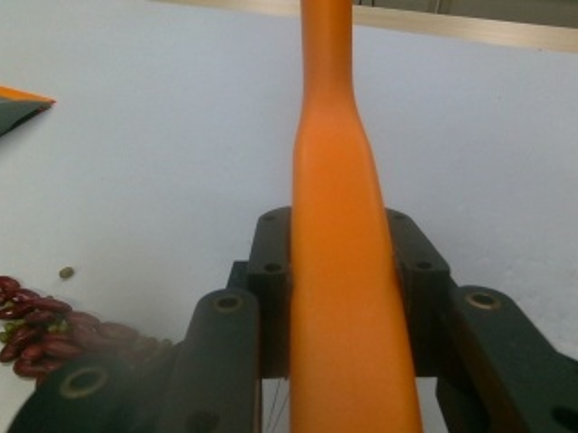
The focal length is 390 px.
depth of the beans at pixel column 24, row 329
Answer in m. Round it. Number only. 0.16
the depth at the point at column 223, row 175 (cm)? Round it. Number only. 23
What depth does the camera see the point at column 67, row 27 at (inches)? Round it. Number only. 15
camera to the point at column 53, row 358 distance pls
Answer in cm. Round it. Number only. 16
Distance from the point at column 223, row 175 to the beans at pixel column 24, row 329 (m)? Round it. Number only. 0.12
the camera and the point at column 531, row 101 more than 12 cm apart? Yes
